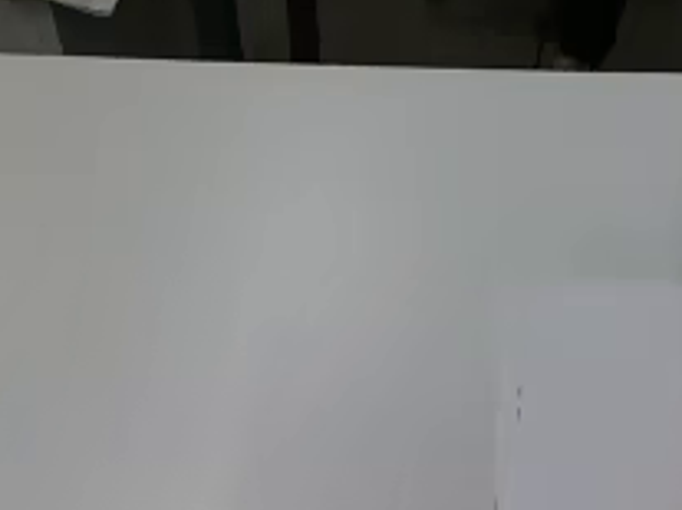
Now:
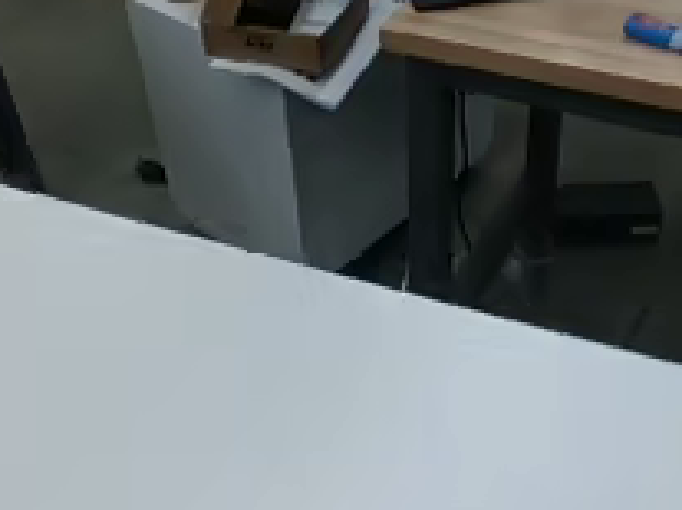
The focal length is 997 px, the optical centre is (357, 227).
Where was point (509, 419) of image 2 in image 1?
[378, 125]
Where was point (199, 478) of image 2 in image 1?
[131, 213]
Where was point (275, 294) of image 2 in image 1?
[147, 81]
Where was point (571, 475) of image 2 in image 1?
[438, 148]
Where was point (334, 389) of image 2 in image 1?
[226, 134]
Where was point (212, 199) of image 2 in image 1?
out of view
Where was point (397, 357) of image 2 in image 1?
[271, 103]
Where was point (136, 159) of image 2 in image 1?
out of view
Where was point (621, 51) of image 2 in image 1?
out of view
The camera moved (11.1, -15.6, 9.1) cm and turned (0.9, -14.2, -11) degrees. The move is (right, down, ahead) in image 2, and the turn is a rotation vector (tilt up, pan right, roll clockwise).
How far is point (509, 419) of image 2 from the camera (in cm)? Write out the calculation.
Match in image 1: (378, 125)
Lens distortion: small
Without the rotation = (378, 125) rotated by (-0.9, 14.2, 11) degrees = (649, 168)
Shift in y = 168 - 419 = -251 px
Pixels from centre = 168 - 227 = -59 px
Depth = (focal length * move down - pixels from centre * move ahead) / shift = (997 * (-15.6) - (-59) * 9.1) / (-251) = (-15553.2 - (-536.9)) / (-251) = -15016.3 / (-251) = 59.8 cm
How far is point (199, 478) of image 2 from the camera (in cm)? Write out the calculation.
Match in image 1: (131, 213)
Lens distortion: small
Without the rotation = (131, 213) rotated by (-0.9, 14.2, 11) degrees = (386, 210)
Shift in y = 210 - 478 = -268 px
Pixels from centre = 210 - 227 = -17 px
Depth = (focal length * move down - pixels from centre * move ahead) / shift = (997 * (-15.6) - (-17) * 9.1) / (-268) = (-15553.2 - (-154.7)) / (-268) = -15398.5 / (-268) = 57.5 cm
